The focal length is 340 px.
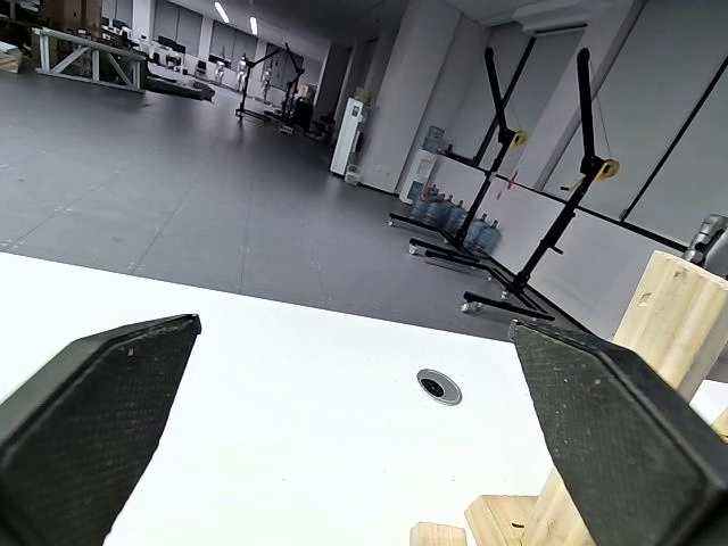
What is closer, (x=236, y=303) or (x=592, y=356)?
(x=592, y=356)

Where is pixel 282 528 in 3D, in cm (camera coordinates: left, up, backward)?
(5.3, -15.2, -22.8)

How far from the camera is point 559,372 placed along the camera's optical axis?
0.076 m

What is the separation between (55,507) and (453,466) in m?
0.327

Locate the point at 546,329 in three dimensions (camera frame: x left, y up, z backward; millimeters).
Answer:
(-43, -7, -82)

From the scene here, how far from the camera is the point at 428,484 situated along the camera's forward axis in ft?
0.970

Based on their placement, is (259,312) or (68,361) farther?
(259,312)

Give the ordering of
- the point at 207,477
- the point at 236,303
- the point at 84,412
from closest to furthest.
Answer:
the point at 84,412, the point at 207,477, the point at 236,303

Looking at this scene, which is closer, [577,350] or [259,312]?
[577,350]

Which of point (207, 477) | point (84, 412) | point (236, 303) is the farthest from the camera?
point (236, 303)

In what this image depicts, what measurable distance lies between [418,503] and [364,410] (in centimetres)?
9.6

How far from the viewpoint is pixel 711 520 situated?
0.141 feet

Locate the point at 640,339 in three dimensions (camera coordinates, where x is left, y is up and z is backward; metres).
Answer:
(-0.135, -0.020, -0.168)

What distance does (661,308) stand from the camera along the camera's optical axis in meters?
0.159

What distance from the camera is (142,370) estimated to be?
0.238ft

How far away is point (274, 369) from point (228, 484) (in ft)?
0.406

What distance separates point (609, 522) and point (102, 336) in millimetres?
101

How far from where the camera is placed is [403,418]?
0.354 metres

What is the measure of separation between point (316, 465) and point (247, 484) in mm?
54

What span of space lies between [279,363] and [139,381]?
0.297 metres

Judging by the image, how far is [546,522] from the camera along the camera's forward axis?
0.222 meters

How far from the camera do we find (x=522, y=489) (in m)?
0.327

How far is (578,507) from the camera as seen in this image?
6.9 cm
